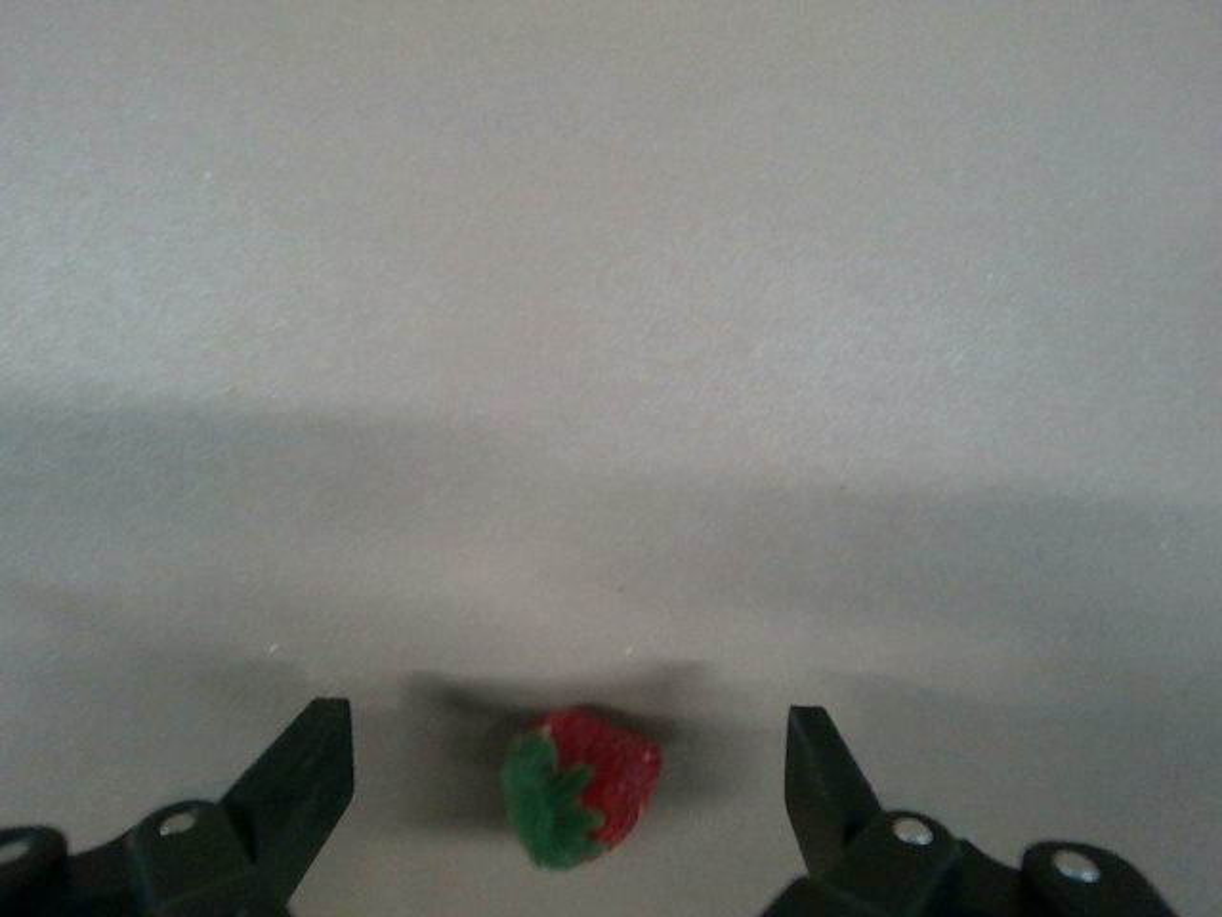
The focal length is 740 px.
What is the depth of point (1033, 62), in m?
0.17
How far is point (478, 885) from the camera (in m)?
0.17
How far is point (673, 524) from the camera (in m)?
0.17
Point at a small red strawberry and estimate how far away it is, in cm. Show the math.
Pixel: (579, 778)
Endpoints: (506, 764), (634, 821)
Size in pixels = sqrt((634 - 506)^2 + (821 - 764)^2) = 140 px
Real size ≈ 3.0 cm
Depth = focal length * real size / size in pixels = 740 * 3.0 / 140 = 15.9 cm
